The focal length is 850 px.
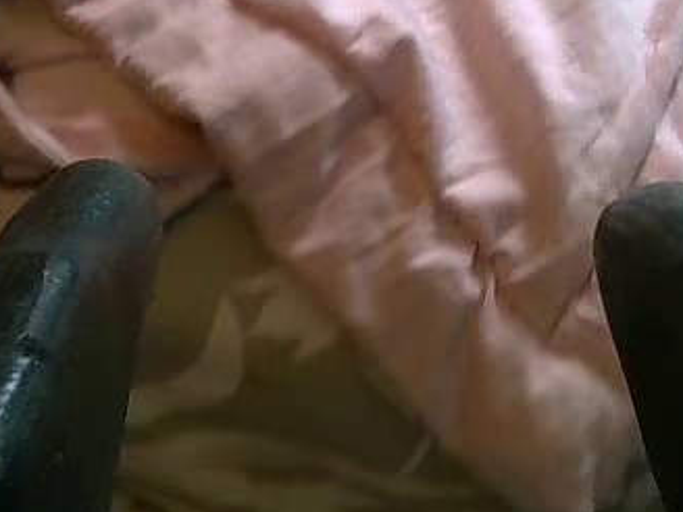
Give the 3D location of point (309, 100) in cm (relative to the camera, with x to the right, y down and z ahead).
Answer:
(-1.1, -5.1, 26.9)

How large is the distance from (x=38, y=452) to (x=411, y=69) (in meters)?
0.233

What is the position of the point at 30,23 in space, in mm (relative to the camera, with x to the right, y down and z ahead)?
(-107, -79, 275)

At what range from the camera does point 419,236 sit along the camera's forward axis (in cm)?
26.9

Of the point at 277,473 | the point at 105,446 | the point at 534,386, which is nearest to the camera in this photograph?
the point at 105,446

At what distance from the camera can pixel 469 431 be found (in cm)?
26.5

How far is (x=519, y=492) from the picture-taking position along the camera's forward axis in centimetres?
26.4

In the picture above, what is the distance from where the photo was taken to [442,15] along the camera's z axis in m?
0.302

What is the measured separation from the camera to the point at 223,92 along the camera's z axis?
0.264 m

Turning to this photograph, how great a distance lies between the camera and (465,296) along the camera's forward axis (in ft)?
0.872

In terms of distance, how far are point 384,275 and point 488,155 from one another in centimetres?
5.2

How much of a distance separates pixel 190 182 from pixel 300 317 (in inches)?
2.30

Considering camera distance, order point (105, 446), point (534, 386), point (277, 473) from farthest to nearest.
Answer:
1. point (277, 473)
2. point (534, 386)
3. point (105, 446)

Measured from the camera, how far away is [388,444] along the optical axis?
0.311 metres

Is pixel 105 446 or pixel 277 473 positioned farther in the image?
pixel 277 473

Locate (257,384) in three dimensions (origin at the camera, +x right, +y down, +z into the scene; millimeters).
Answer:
(-31, 45, 303)

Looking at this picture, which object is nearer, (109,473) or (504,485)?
(109,473)

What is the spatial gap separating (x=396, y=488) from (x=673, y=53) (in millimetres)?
192

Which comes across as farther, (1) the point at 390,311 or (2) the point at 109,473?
(1) the point at 390,311

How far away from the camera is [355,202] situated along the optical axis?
0.891 feet

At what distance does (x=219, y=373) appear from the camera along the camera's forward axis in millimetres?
302

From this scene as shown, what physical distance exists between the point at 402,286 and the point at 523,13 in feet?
0.376

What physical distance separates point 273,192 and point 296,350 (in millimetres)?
57
